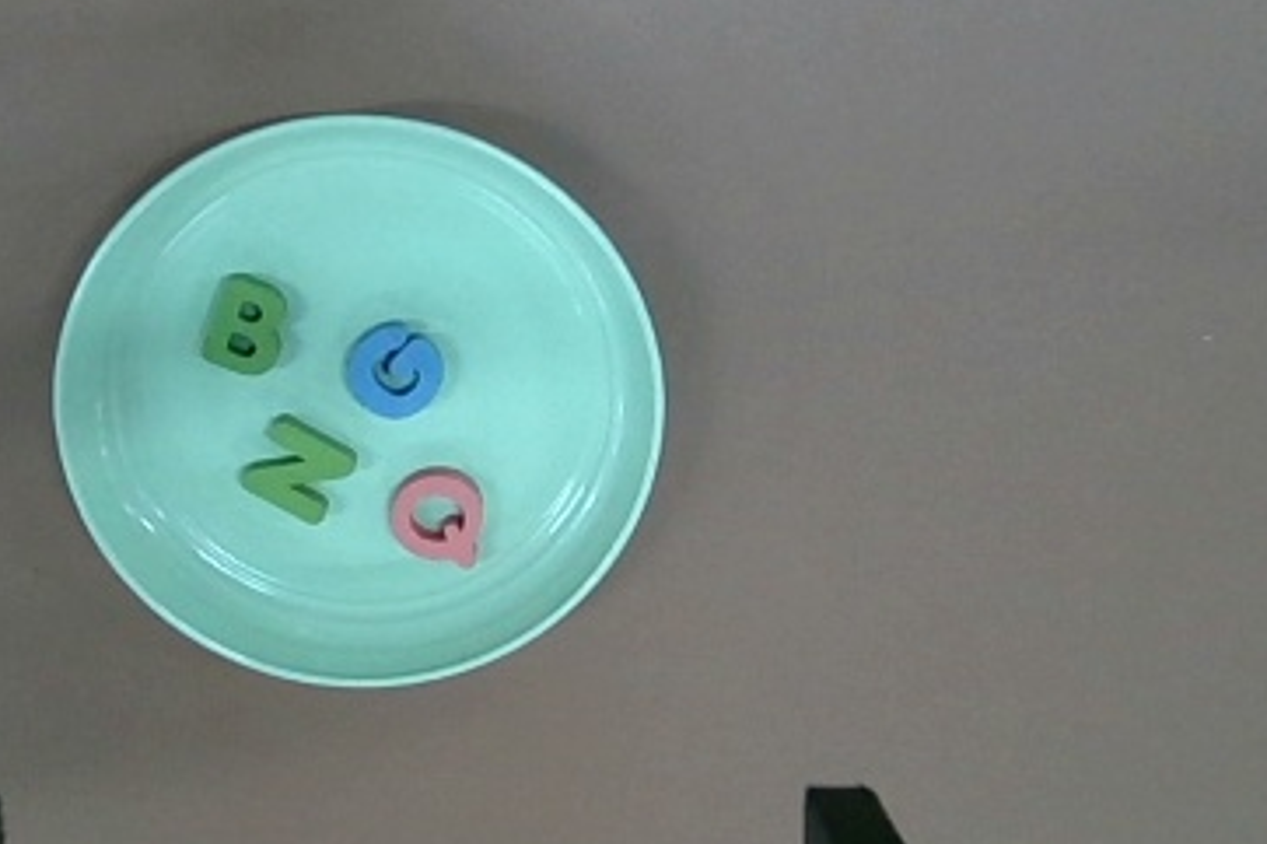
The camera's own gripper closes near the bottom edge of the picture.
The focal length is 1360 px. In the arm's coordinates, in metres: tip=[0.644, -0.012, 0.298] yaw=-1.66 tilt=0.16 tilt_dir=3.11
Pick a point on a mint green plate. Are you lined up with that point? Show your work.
Mint green plate: at (372, 218)
Where the gripper would land: (442, 259)
Error right in the image ~ -0.022 m
Error up in the image ~ 0.014 m
Image right, in the arm's axes = (cos(yaw), sin(yaw)) = (cos(-1.66), sin(-1.66)) = (-0.089, -0.996)
Image up, in the arm's axes = (-sin(yaw), cos(yaw)) = (0.996, -0.089)
Move = error right * image right + error up * image up = -0.022 * (-0.089, -0.996) + 0.014 * (0.996, -0.089) = (0.016, 0.021) m
New position = tip + move = (0.644, -0.012) + (0.016, 0.021) = (0.660, 0.009) m
Distance to move = sqrt(0.016**2 + 0.021**2) = 0.026 m
Lined up (within 0.02 m)? 0.026 >= 0.02, so no
